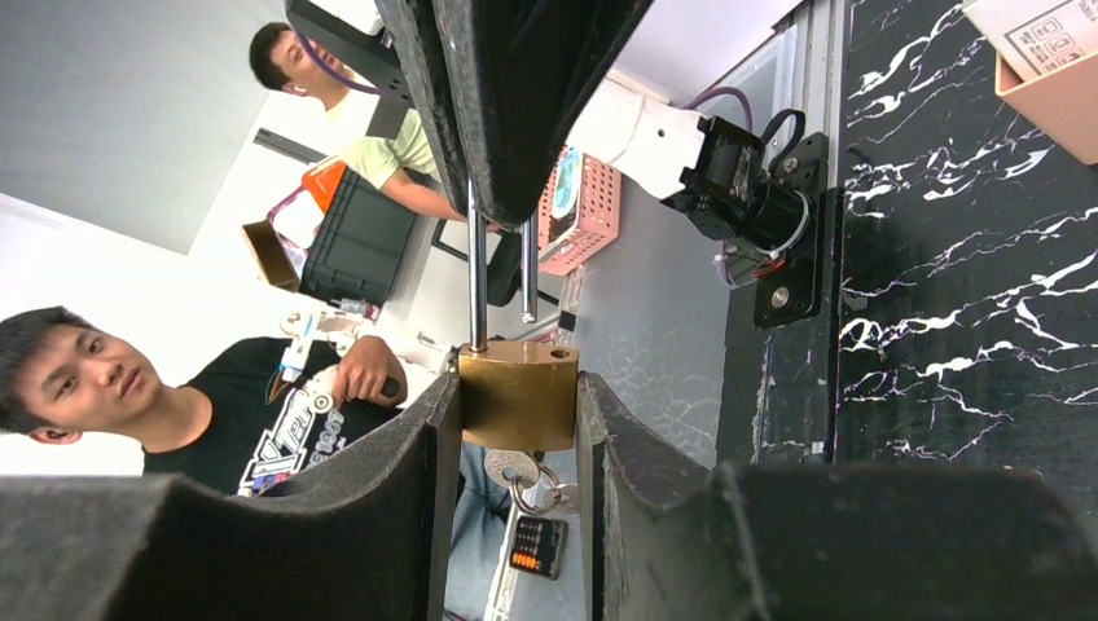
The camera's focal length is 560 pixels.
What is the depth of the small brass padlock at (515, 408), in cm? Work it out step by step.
Physical span ≈ 2.8 cm
Edge pixels: (514, 449), (519, 341)
Span in the image = sqrt((519 - 514)^2 + (449 - 341)^2) = 108 px
Distance = focal length * physical span / span in the image = 560 * 2.8 / 108 = 14.5 cm
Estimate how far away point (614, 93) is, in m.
0.451
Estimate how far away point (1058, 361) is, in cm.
31.3
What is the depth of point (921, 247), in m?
0.414
